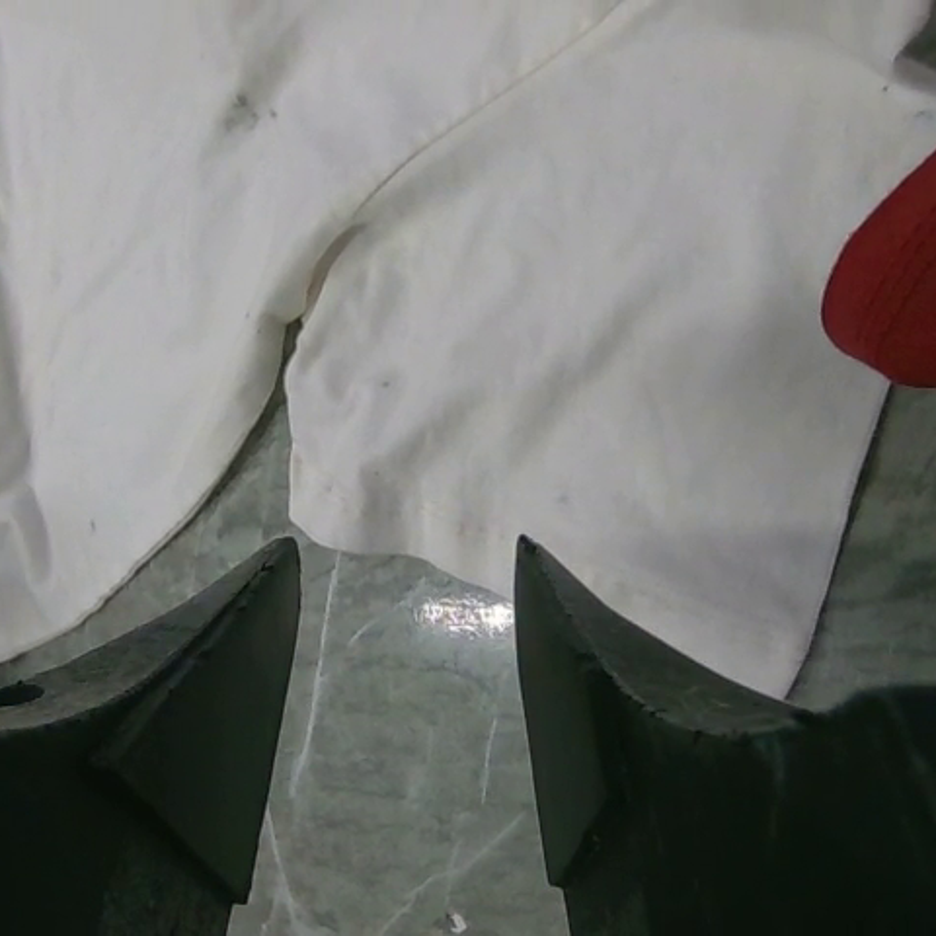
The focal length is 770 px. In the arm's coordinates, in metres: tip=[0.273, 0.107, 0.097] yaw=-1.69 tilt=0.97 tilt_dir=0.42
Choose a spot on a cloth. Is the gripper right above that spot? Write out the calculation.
Cloth: pixel (556, 225)
Where the gripper would land: (598, 507)
Gap right in the image ≈ -0.013 m
Gap up in the image ≈ 0.079 m
Image right, in the arm's axes = (cos(yaw), sin(yaw)) = (cos(-1.69), sin(-1.69)) = (-0.119, -0.993)
Image up, in the arm's axes = (-sin(yaw), cos(yaw)) = (0.993, -0.119)
Move = gap right × image right + gap up × image up = -0.013 × (-0.119, -0.993) + 0.079 × (0.993, -0.119) = (0.080, 0.004) m
Goal = tip + move = (0.273, 0.107) + (0.080, 0.004) = (0.353, 0.111) m
Distance to move = √(0.080² + 0.004²) = 0.080 m
Lined up (within 0.02 m)? 0.080 ≥ 0.02, so no
